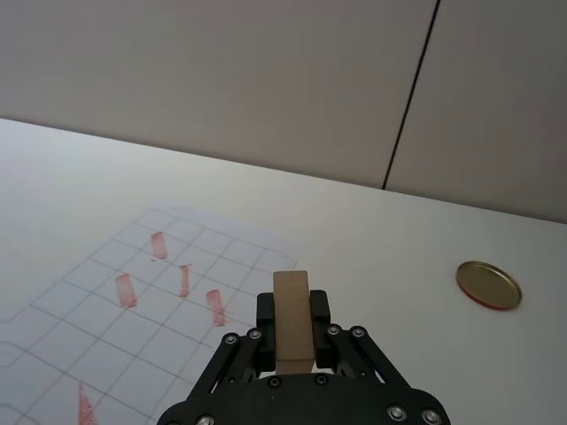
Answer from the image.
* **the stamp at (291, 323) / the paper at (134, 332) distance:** 21.8 centimetres
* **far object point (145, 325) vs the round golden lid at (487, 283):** the round golden lid at (487, 283)
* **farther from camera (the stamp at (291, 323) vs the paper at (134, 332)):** the paper
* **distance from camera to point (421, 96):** 46.6 centimetres
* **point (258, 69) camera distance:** 48.5 centimetres
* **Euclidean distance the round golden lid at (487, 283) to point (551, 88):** 26.3 centimetres
